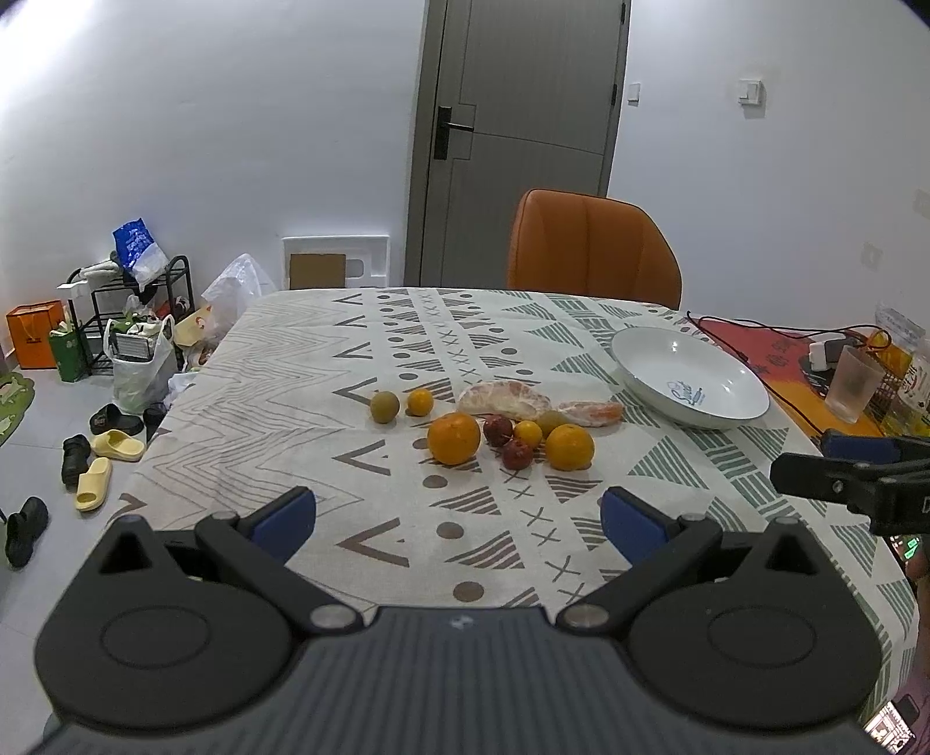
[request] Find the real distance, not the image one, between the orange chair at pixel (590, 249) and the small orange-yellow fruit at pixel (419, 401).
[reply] Going straight from the orange chair to the small orange-yellow fruit at pixel (419, 401) covers 750 mm.
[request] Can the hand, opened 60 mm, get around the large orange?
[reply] yep
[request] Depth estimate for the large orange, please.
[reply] From the viewpoint of this photo, the large orange is 320 mm away.
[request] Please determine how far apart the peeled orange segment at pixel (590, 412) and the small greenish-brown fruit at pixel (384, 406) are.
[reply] Going straight from the peeled orange segment to the small greenish-brown fruit at pixel (384, 406) covers 185 mm.
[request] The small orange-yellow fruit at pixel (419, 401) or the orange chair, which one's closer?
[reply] Looking at the orange chair and the small orange-yellow fruit at pixel (419, 401), what sits nearer the lens is the small orange-yellow fruit.
